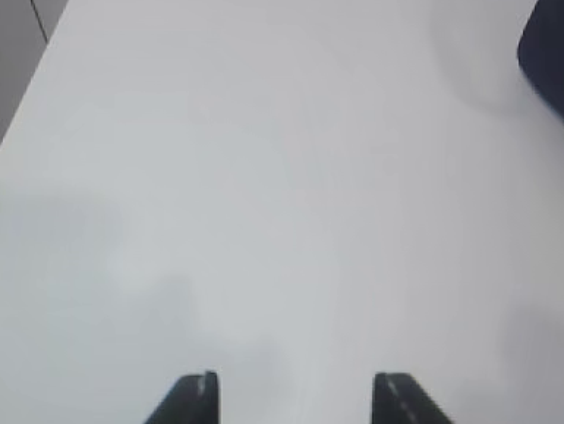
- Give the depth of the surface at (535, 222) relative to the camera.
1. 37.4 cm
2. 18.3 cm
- 1
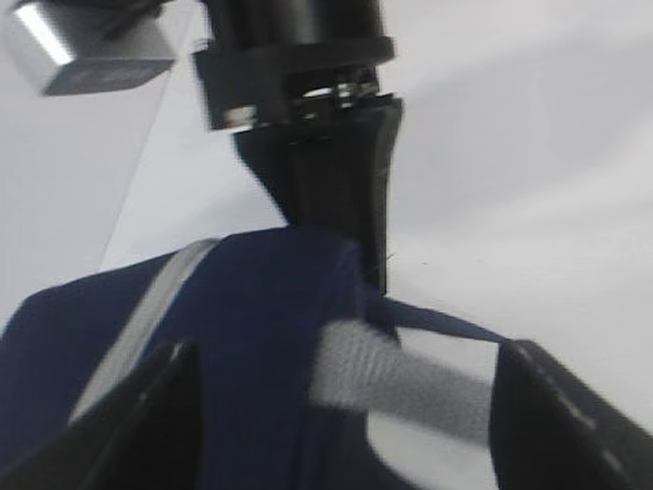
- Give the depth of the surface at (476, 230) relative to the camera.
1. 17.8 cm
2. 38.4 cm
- 2
